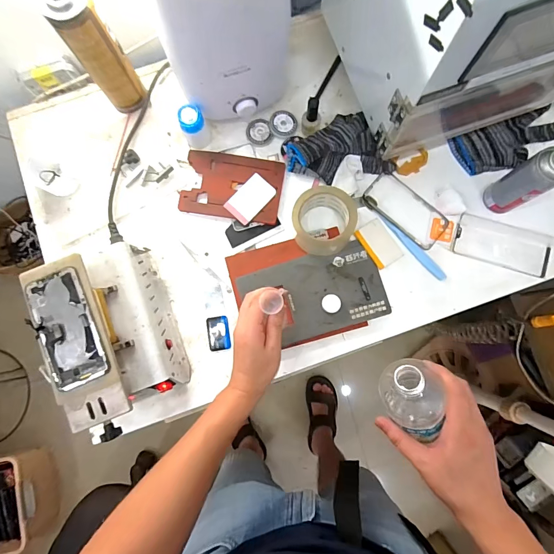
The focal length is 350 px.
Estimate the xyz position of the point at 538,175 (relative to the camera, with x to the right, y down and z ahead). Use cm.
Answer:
(35.0, -13.5, 47.3)

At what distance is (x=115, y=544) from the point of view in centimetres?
30.9

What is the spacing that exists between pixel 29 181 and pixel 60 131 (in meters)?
0.10

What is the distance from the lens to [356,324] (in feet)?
1.85

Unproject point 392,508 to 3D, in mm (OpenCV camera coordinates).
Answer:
(190, 380, 583)

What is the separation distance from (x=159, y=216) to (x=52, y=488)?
1.11 metres

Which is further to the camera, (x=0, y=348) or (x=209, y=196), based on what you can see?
(x=0, y=348)

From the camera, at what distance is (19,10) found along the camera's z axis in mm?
526

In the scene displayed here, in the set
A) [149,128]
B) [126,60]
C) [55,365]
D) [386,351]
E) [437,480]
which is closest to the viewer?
[437,480]

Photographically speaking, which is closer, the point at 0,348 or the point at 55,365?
the point at 55,365

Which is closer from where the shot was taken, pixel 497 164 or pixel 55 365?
pixel 55 365

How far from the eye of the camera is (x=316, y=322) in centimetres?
55.9

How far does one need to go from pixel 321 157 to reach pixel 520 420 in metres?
0.76

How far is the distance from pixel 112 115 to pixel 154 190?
6.39 inches

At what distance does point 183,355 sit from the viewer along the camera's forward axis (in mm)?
566

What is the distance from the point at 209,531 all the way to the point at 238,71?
639 millimetres

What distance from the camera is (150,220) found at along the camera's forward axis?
1.941ft

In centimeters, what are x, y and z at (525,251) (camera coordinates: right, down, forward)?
(40.3, -4.2, 57.6)

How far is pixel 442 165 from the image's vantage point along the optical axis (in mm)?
597

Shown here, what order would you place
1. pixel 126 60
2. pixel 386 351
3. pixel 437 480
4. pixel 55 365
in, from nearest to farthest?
pixel 437 480 < pixel 55 365 < pixel 126 60 < pixel 386 351

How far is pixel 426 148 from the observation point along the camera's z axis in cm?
59.8

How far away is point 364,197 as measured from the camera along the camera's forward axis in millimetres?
585

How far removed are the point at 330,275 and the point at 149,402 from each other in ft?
1.15
